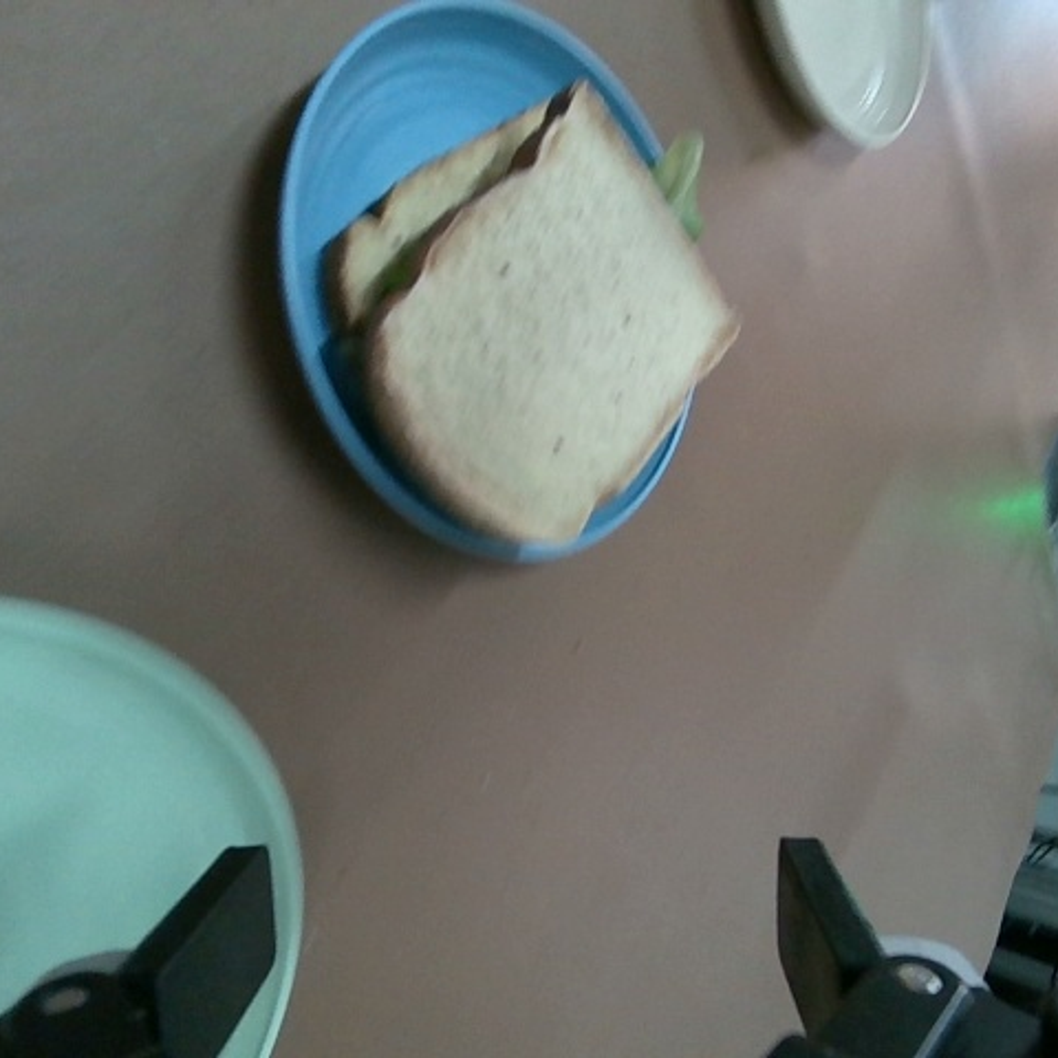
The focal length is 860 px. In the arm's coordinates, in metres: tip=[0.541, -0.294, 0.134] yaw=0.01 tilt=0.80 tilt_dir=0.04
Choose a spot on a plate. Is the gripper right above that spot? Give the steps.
Plate: at (433, 76)
Where the gripper would land: (234, 731)
Error right in the picture ≈ 0.087 m
Error up in the picture ≈ 0.222 m
Picture right, in the arm's axes = (cos(yaw), sin(yaw)) = (cos(0.01), sin(0.01)) = (1.000, 0.010)
Picture up, in the arm's axes = (-sin(yaw), cos(yaw)) = (-0.010, 1.000)
Move = error right × picture right + error up × picture up = 0.087 × (1.000, 0.010) + 0.222 × (-0.010, 1.000) = (0.085, 0.223) m
Target = tip + move = (0.541, -0.294) + (0.085, 0.223) = (0.626, -0.071) m
Length of the move = √(0.085² + 0.223²) = 0.239 m
Lined up (within 0.02 m)? 0.239 ≥ 0.02, so no
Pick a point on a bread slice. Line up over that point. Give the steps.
Bread slice: at (560, 320)
Where the gripper would land: (234, 731)
Error right in the picture ≈ 0.123 m
Error up in the picture ≈ 0.134 m
Picture right, in the arm's axes = (cos(yaw), sin(yaw)) = (cos(0.01), sin(0.01)) = (1.000, 0.010)
Picture up, in the arm's axes = (-sin(yaw), cos(yaw)) = (-0.010, 1.000)
Move = error right × picture right + error up × picture up = 0.123 × (1.000, 0.010) + 0.134 × (-0.010, 1.000) = (0.122, 0.135) m
Target = tip + move = (0.541, -0.294) + (0.122, 0.135) = (0.663, -0.159) m
Length of the move = √(0.122² + 0.135²) = 0.182 m
Already lined up (within 0.02 m)? 0.182 ≥ 0.02, so no
